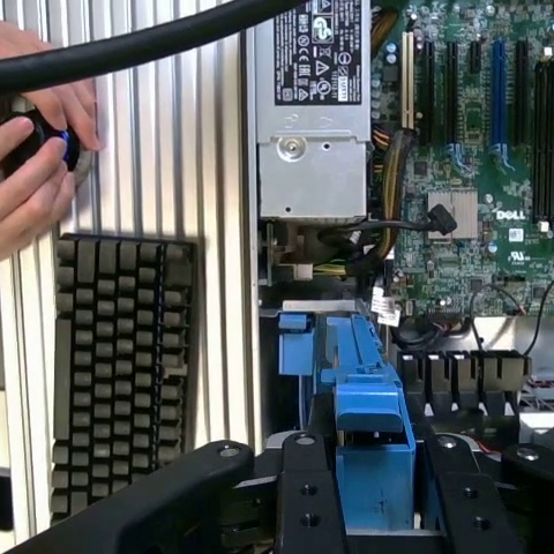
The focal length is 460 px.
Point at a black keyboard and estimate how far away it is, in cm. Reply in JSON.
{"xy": [125, 291], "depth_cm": 41.3}
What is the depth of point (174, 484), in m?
0.087
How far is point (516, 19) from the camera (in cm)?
40.2
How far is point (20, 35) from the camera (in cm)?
37.8
